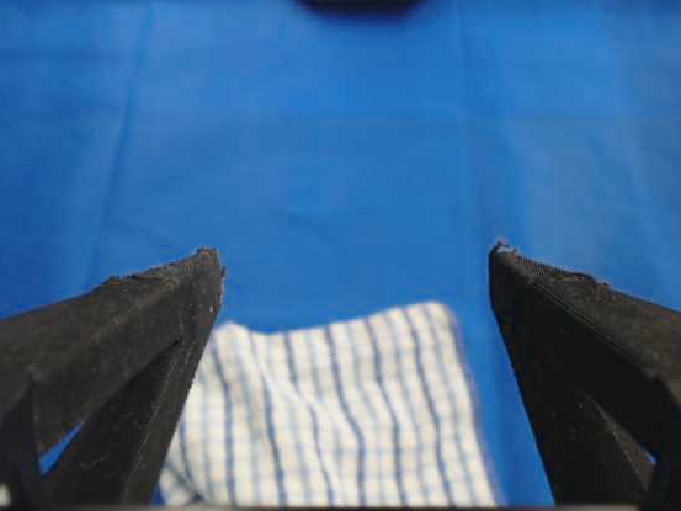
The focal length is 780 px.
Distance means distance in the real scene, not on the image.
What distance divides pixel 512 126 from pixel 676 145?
12.9cm

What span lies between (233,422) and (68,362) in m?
0.392

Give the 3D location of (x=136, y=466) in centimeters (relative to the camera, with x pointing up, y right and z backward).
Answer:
(-3.4, -3.3, -12.7)

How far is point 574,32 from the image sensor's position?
0.688 meters

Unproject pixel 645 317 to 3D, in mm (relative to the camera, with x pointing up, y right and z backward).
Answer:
(-9, 44, -114)

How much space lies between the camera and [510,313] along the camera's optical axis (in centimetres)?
14.9

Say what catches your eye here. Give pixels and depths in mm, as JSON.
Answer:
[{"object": "blue cloth", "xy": [358, 122], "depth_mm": 629}, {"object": "towel", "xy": [333, 424], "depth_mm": 483}]

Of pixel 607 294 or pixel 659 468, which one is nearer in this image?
pixel 659 468

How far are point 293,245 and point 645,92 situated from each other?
1.074 feet

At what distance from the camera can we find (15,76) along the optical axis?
0.658m

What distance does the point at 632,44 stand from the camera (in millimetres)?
680

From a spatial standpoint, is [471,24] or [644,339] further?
[471,24]

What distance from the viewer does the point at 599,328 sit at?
0.360 ft

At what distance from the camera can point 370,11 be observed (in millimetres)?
701

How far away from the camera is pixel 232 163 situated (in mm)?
606

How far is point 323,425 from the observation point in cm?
48.1

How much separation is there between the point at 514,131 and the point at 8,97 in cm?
41.6

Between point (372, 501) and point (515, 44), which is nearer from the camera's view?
point (372, 501)
